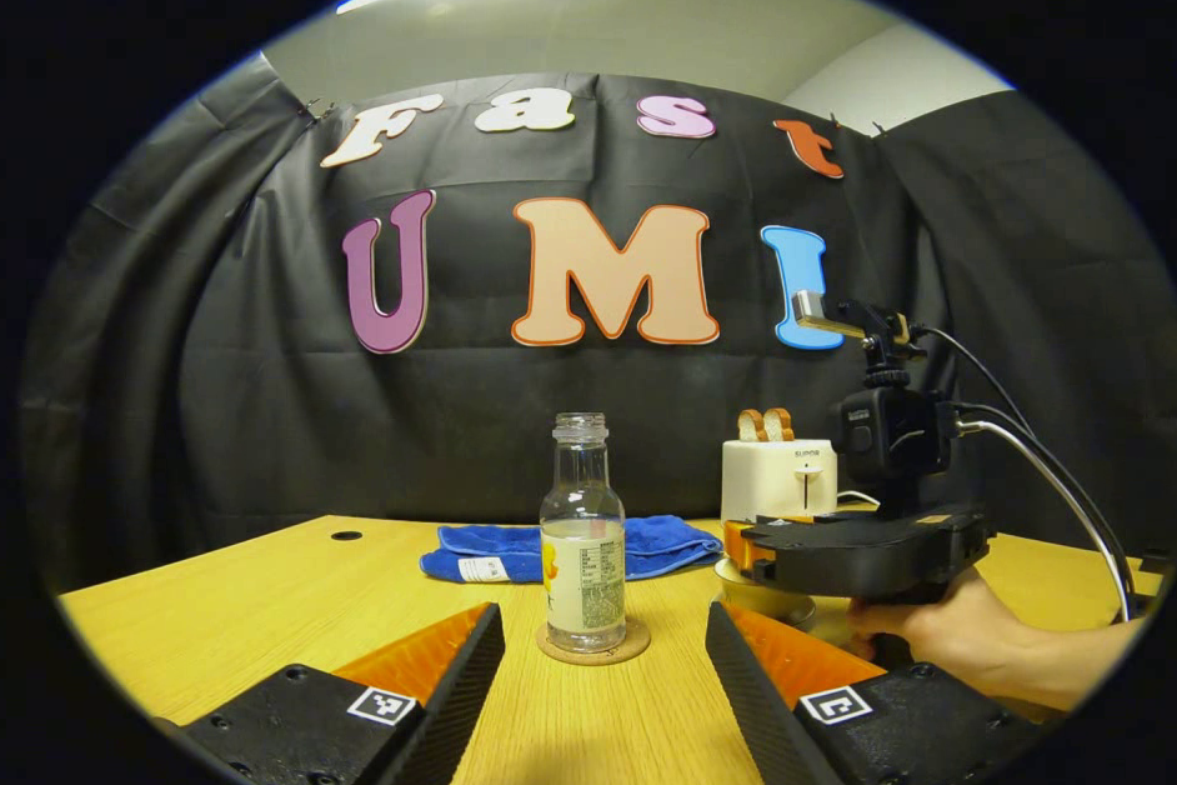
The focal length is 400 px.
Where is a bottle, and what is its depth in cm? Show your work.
Position in the image: (581, 511)
Edge pixels: (541, 533), (623, 531)
Span in pixels = sqrt((623 - 541)^2 + (533 - 531)^2) = 82 px
True span: about 5.5 cm
Distance from the camera = focal length * true span / span in pixels = 400 * 5.5 / 82 = 26.8 cm
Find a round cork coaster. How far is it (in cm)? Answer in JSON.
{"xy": [636, 639], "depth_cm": 28.0}
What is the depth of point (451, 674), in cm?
8.8
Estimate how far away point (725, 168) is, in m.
0.671
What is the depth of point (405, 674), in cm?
8.4
